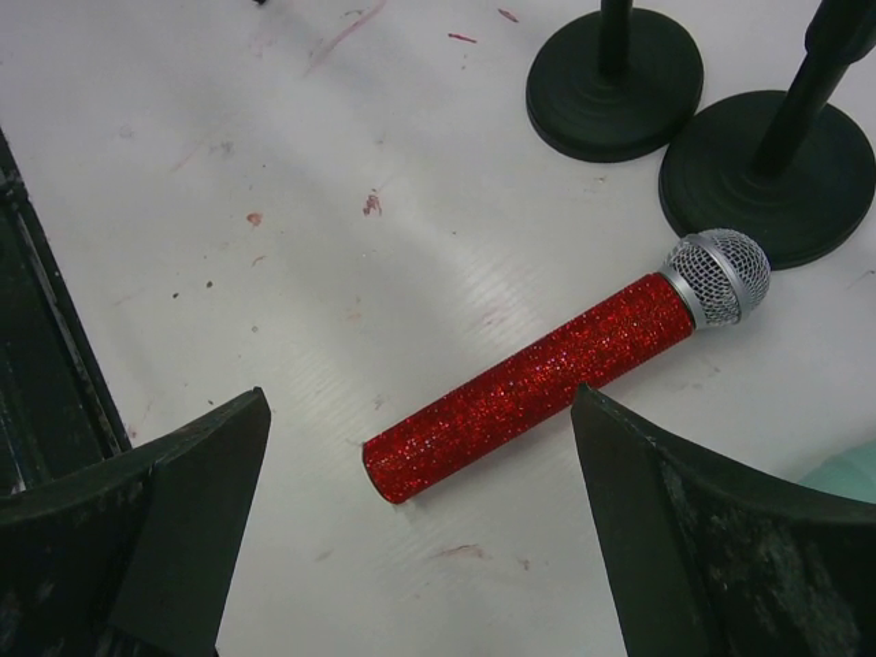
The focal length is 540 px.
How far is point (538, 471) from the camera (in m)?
0.297
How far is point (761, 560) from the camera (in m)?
0.063
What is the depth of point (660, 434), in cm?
10.6
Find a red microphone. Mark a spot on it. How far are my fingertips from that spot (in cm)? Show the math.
Where the fingertips would meet: pixel (419, 402), depth ≈ 14.9 cm
Red microphone: pixel (713, 279), depth ≈ 25.6 cm
Ahead = object depth - fingertip depth = 25.6 - 14.9 = 10.7 cm
Right of the fingertips ≈ 13.6 cm
Down from the fingertips ≈ -4.4 cm
Total distance = √(ahead² + right² + down²) = √(10.7² + 13.6² + (-4.4)²) = 17.9 cm
